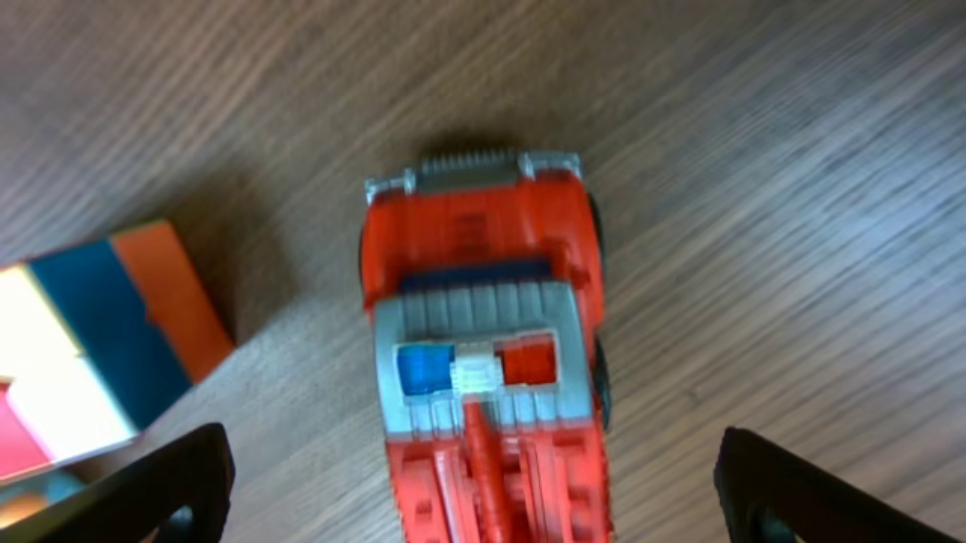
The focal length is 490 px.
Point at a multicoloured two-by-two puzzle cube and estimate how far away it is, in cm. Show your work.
Pixel: (115, 338)
Edges: (65, 251), (125, 441)
Apparent size = sqrt((125 - 65)**2 + (441 - 251)**2) = 199 px
True size ~ 4.9 cm
Distance from the camera = focal length * true size / apparent size = 490 * 4.9 / 199 = 12.1 cm
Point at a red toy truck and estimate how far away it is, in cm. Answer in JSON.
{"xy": [480, 255], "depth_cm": 10.3}
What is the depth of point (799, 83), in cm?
13.9
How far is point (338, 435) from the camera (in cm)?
17.8
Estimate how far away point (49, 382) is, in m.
0.117
